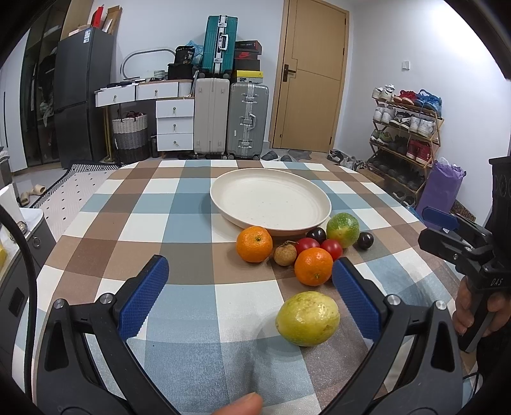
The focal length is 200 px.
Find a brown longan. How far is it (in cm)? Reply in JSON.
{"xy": [285, 254], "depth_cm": 20.9}
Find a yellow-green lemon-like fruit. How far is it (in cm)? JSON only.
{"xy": [308, 318], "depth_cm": 11.7}
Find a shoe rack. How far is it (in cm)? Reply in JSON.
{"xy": [406, 140], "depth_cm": 121.2}
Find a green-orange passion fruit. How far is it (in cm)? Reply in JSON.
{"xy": [342, 230], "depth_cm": 22.2}
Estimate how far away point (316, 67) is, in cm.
188.3
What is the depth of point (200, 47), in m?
1.364
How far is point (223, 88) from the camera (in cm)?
147.8
